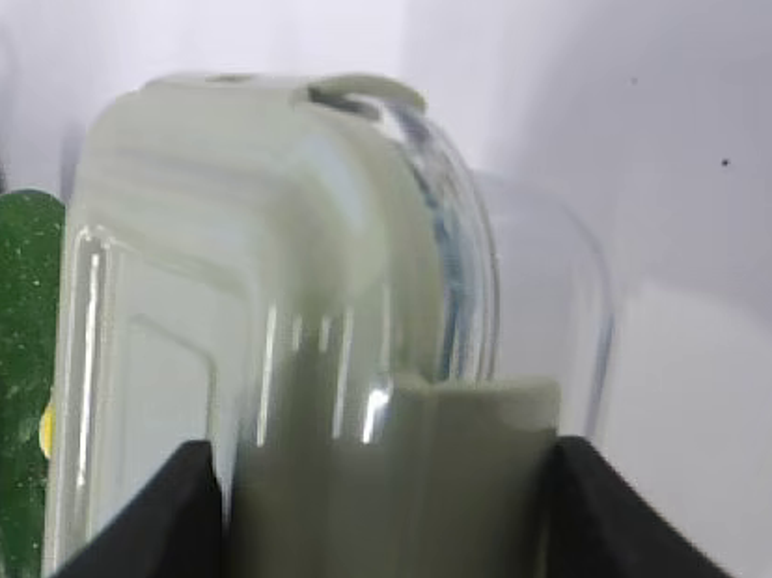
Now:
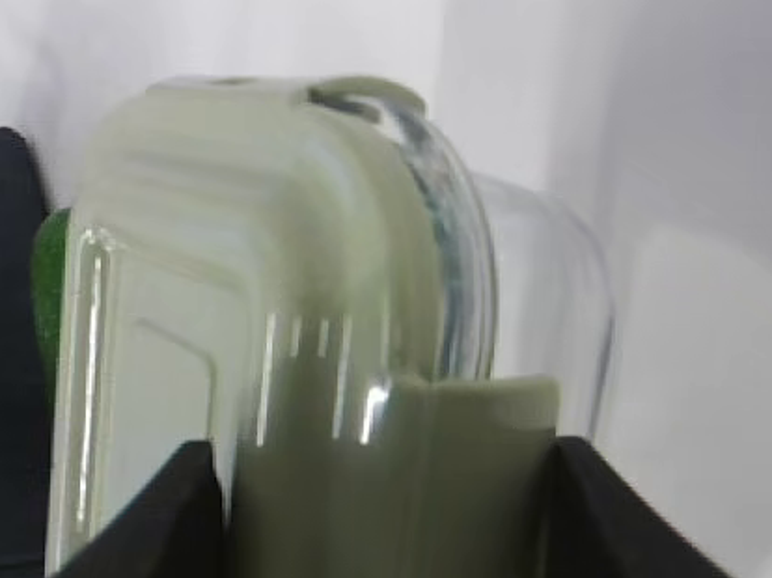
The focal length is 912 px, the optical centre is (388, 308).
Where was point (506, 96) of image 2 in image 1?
[438, 94]
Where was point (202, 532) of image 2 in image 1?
on the gripper
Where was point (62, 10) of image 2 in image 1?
out of view
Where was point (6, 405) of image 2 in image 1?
out of view
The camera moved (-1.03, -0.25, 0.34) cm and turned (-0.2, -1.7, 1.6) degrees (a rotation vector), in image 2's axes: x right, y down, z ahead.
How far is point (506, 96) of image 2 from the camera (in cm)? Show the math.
In image 1: (438, 94)
Lens distortion: small
Without the rotation = (438, 94) rotated by (0.2, 1.7, -1.6) degrees = (459, 89)
Parallax in x = 459 - 506 = -47 px
Pixels from centre = 459 - 388 = 71 px
Depth = (focal length * move right - pixels from centre * move ahead) / parallax = (912 * (-1.03) - 71 * 0.34) / (-47) = (-939.36 - 24.14) / (-47) = -963.5 / (-47) = 20.5 cm
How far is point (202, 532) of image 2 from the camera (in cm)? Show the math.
In image 1: it moves with the camera, so can't triangulate
Depth ≈ 10.0 cm
